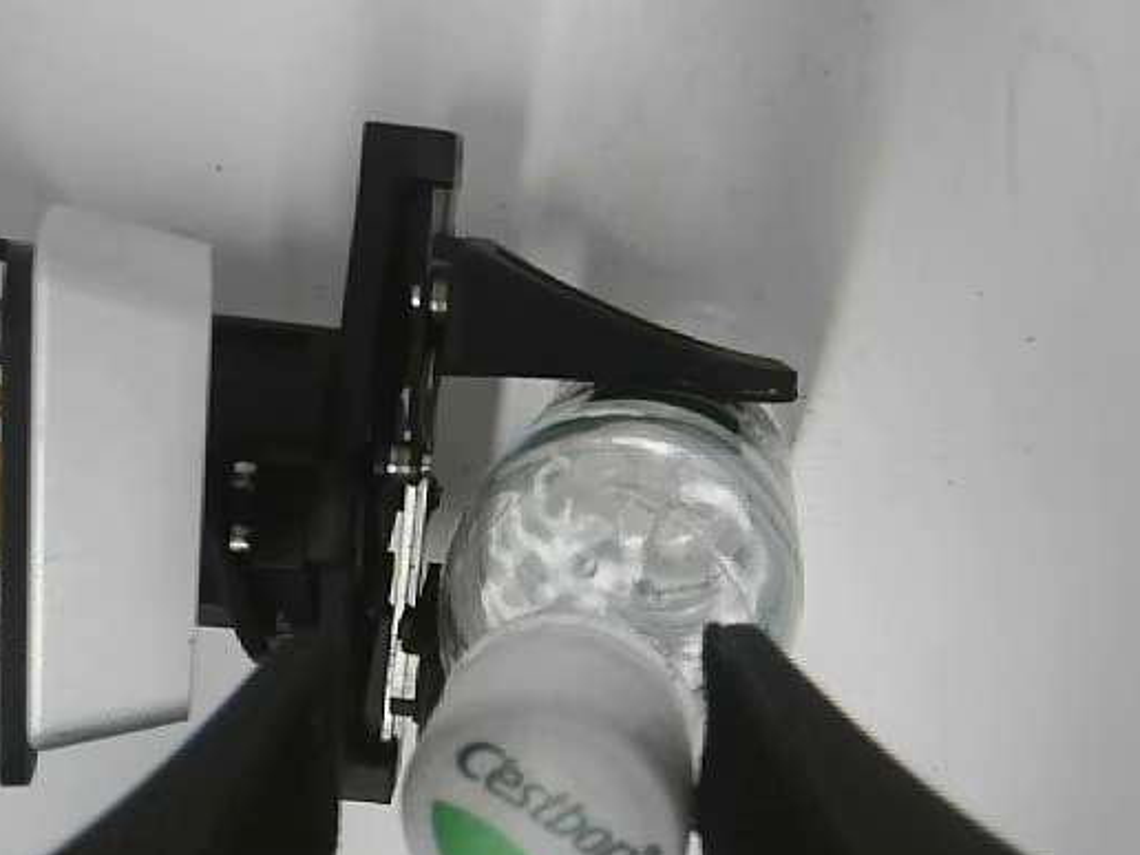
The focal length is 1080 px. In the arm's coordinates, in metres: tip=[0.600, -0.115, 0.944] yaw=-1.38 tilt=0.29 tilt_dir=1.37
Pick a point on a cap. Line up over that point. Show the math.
Cap: pixel (542, 818)
Going straight down, the gripper lands at: (517, 717)
Offset right in the picture ≈ 0.006 m
Offset up in the picture ≈ -0.003 m
Picture right, in the arm's axes = (cos(yaw), sin(yaw)) = (cos(-1.38), sin(-1.38)) = (0.190, -0.982)
Picture up, in the arm's axes = (-sin(yaw), cos(yaw)) = (0.982, 0.190)
Move = offset right × picture right + offset up × picture up = 0.006 × (0.190, -0.982) + (-0.003) × (0.982, 0.190) = (-0.002, -0.006) m
Target = tip + move = (0.600, -0.115) + (-0.002, -0.006) = (0.598, -0.121) m
Distance to move = √((-0.002)² + (-0.006)²) = 0.006 m
Lined up already (within 0.02 m)? 0.006 < 0.02, so yes
